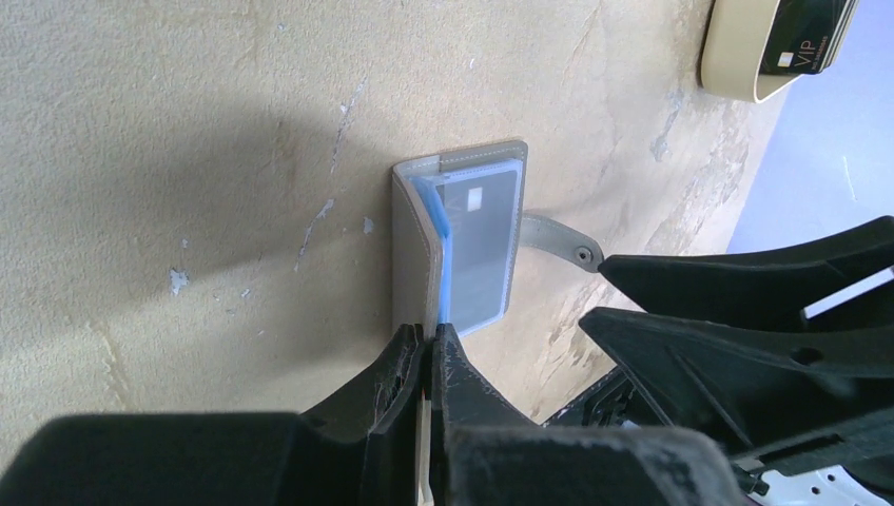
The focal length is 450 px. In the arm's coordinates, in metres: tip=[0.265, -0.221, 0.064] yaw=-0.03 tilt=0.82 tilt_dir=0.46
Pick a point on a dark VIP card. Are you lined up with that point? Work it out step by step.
Dark VIP card: pixel (811, 21)
Spot straight below the gripper: (338, 271)
Gap right in the picture ~ 0.421 m
Gap up in the picture ~ 0.095 m
Picture right, in the arm's axes = (cos(yaw), sin(yaw)) = (cos(-0.03), sin(-0.03)) = (1.000, -0.030)
Picture up, in the arm's axes = (-sin(yaw), cos(yaw)) = (0.030, 1.000)
Move = gap right * picture right + gap up * picture up = 0.421 * (1.000, -0.030) + 0.095 * (0.030, 1.000) = (0.424, 0.082) m
Goal = tip + move = (0.265, -0.221) + (0.424, 0.082) = (0.689, -0.139) m
Length of the move = sqrt(0.424**2 + 0.082**2) = 0.432 m
Lined up (within 0.02 m)? 0.432 >= 0.02, so no
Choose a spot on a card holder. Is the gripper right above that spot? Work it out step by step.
Card holder: pixel (461, 224)
Spot straight below the gripper: (338, 271)
Gap right in the picture ~ 0.062 m
Gap up in the picture ~ 0.005 m
Picture right, in the arm's axes = (cos(yaw), sin(yaw)) = (cos(-0.03), sin(-0.03)) = (1.000, -0.030)
Picture up, in the arm's axes = (-sin(yaw), cos(yaw)) = (0.030, 1.000)
Move = gap right * picture right + gap up * picture up = 0.062 * (1.000, -0.030) + 0.005 * (0.030, 1.000) = (0.062, 0.003) m
Goal = tip + move = (0.265, -0.221) + (0.062, 0.003) = (0.327, -0.218) m
Length of the move = sqrt(0.062**2 + 0.003**2) = 0.062 m
Lined up (within 0.02 m)? 0.062 >= 0.02, so no
